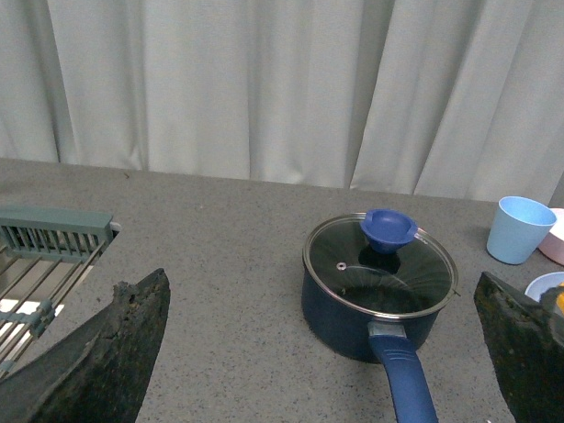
The spot at pixel (396, 147) — depth?
A. 124.7 cm
B. 65.6 cm
-> B
how far apart the spot at pixel (357, 350) and the grey-green slatted rack at (50, 230)
A. 94.3 cm
B. 51.2 cm
-> B
Distance from camera: which is greater, the grey-green slatted rack at (50, 230) or the spot at pixel (283, 373)?
A. the grey-green slatted rack at (50, 230)
B. the spot at pixel (283, 373)
-> A
